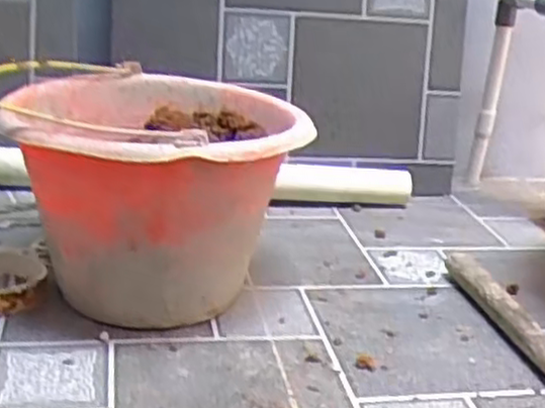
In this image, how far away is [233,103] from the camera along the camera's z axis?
84.0cm

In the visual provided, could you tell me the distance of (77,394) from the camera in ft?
2.039

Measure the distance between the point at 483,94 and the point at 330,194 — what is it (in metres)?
0.343

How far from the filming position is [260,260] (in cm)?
88.3

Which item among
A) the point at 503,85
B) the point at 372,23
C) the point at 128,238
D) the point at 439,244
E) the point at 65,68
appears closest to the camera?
the point at 128,238

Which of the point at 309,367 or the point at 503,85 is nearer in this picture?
the point at 309,367

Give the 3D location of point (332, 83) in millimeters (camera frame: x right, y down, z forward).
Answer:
(88, -177, 1128)

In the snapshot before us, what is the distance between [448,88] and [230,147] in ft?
1.782

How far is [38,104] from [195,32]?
295 millimetres

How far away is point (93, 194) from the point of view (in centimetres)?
65.2

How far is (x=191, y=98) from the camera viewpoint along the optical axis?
33.40 inches

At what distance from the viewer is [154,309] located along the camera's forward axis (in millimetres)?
717

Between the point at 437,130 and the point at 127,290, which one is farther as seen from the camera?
the point at 437,130

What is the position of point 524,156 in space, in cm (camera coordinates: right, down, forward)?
(39.5, -7.5, 121.0)

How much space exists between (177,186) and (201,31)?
0.434 metres

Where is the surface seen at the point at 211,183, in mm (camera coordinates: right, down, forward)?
(-52, -18, 654)

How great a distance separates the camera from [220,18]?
3.350 ft

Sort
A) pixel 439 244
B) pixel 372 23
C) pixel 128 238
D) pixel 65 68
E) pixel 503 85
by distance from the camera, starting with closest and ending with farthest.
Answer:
pixel 128 238 < pixel 65 68 < pixel 439 244 < pixel 372 23 < pixel 503 85

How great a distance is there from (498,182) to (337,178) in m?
0.308

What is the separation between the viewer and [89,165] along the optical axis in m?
0.628

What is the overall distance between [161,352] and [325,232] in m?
0.342

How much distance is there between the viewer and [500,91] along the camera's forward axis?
1180mm

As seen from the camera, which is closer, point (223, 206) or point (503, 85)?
point (223, 206)
